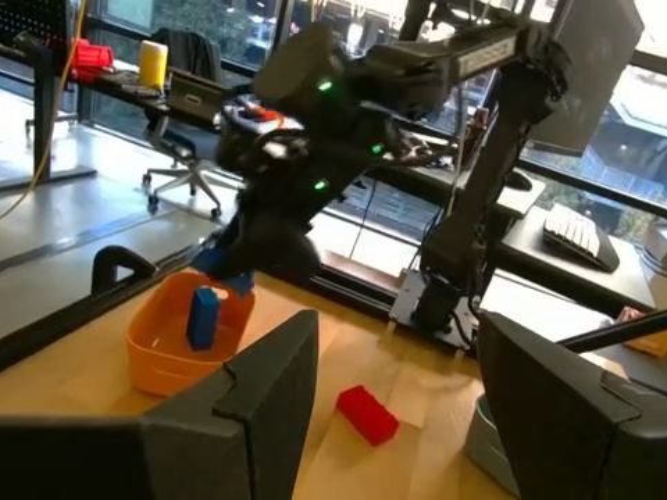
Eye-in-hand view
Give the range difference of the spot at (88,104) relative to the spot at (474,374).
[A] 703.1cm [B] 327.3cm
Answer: B
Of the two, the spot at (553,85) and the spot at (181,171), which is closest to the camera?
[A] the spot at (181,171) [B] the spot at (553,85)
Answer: B
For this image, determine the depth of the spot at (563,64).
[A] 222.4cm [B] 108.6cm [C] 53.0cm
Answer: C
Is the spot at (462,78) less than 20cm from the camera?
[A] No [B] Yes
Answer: A
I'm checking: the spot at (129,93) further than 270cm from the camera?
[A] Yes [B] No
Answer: B
